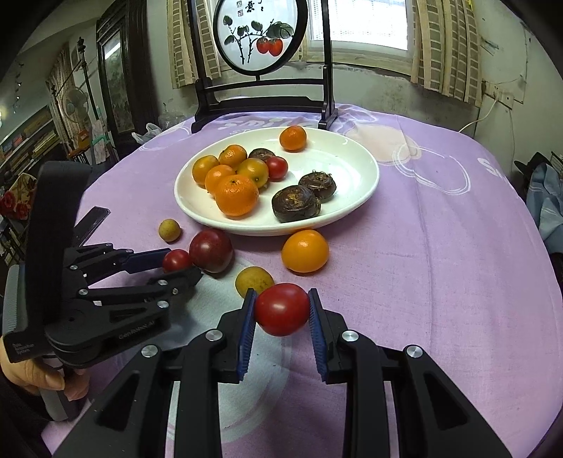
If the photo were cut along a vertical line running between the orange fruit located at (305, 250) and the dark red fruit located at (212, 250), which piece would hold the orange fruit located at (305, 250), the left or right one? right
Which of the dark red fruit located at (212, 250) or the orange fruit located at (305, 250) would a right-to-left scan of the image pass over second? the dark red fruit
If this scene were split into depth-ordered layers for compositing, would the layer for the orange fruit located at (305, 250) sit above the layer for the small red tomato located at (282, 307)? no
